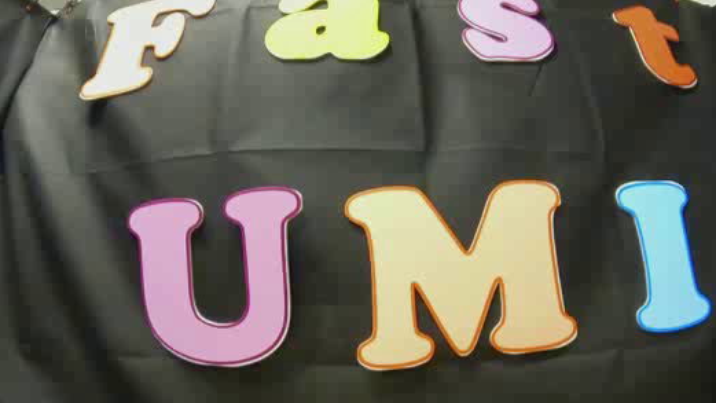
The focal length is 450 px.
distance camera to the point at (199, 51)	822mm
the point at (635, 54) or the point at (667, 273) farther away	the point at (635, 54)
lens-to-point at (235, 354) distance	618mm
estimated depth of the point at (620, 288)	616mm
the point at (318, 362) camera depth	616mm
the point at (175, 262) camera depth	657mm
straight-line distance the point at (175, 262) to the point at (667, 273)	820mm
